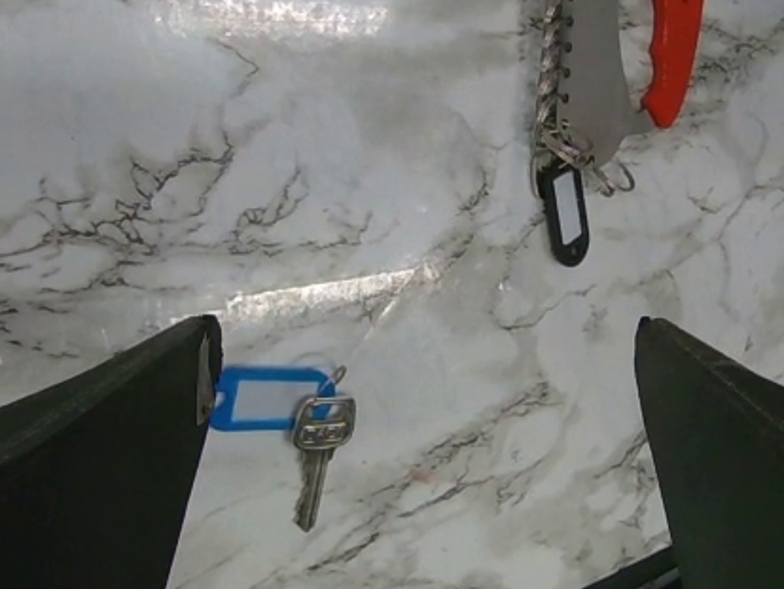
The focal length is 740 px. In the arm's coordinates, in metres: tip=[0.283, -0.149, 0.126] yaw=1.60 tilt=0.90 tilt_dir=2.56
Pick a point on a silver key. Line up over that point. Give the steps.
Silver key: at (326, 419)
Where the gripper would land: (234, 249)
Offset right in the image ~ 0.029 m
Offset up in the image ~ -0.066 m
Image right, in the arm's axes = (cos(yaw), sin(yaw)) = (cos(1.60), sin(1.60)) = (-0.029, 1.000)
Image up, in the arm's axes = (-sin(yaw), cos(yaw)) = (-1.000, -0.029)
Move = offset right * image right + offset up * image up = 0.029 * (-0.029, 1.000) + (-0.066) * (-1.000, -0.029) = (0.065, 0.031) m
Target = tip + move = (0.283, -0.149) + (0.065, 0.031) = (0.348, -0.118) m
Distance to move = sqrt(0.065**2 + 0.031**2) = 0.072 m
Lined up before the move (within 0.02 m)? 0.072 >= 0.02, so no
